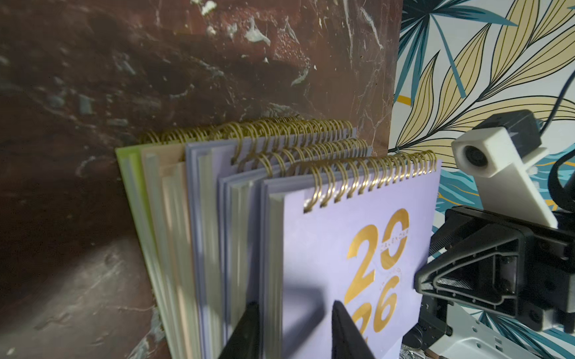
what is distance of the top calendar at 357,244 to the camera
Answer:
Roughly 110 mm
From where the camera stands, is the surface at 521,57 or the green calendar at 129,179 closer?
Answer:
The green calendar at 129,179
Determine whether the surface at 203,317 or the surface at 383,47 is closer to the camera.
Answer:
The surface at 203,317
Let me know the depth of the surface at 234,198.
Answer:
Roughly 80 mm
Report the depth value at the surface at 311,297.
Answer:
Roughly 90 mm
Tell me the distance from the camera to the surface at 157,105.
Answer:
Roughly 116 mm
